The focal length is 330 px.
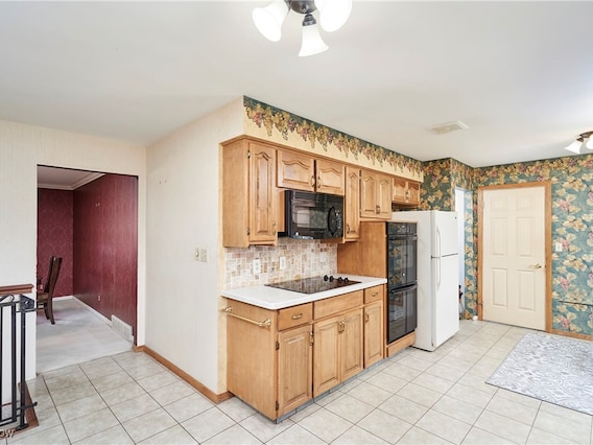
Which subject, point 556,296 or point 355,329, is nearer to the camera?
point 355,329

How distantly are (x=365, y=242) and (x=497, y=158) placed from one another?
2.59 meters

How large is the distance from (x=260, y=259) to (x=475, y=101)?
2293mm

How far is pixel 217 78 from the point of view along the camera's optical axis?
227 cm

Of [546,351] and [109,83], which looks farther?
[546,351]

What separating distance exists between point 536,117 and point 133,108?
3.63 meters

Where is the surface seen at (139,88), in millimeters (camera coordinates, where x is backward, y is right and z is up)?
(-2385, -1162, 992)

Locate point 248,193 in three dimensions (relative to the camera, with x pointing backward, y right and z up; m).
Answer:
(-2.63, -0.39, 0.23)

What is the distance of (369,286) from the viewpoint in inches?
129

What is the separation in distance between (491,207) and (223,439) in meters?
4.96

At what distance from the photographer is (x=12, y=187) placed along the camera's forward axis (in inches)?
119

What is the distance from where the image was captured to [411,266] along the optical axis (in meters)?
3.93

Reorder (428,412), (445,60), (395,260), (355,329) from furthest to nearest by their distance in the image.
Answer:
(395,260), (355,329), (428,412), (445,60)

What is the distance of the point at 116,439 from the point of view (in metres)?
2.22

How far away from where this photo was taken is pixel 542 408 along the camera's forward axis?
105 inches

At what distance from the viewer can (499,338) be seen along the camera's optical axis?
438 centimetres

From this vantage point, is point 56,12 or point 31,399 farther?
point 31,399

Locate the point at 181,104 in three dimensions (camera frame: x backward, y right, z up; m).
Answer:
(-2.71, -0.97, 0.98)

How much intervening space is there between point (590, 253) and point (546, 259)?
477 millimetres

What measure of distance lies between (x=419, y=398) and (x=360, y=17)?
2872 mm

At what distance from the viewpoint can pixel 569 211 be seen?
4608 millimetres

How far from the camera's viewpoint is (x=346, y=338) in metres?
2.96

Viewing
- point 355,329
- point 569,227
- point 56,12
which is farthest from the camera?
point 569,227
